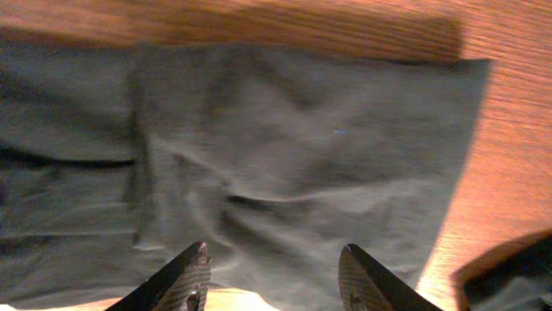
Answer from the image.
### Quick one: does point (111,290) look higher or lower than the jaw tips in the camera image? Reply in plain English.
Point (111,290) is lower in the camera image.

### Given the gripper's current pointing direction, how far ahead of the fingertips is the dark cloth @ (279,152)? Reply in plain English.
The forward distance from the fingertips along the gripper's pointing direction to the dark cloth @ (279,152) is 3 inches.

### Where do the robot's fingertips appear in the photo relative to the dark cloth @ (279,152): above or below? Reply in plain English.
The robot's fingertips appear below the dark cloth @ (279,152) in the photo.

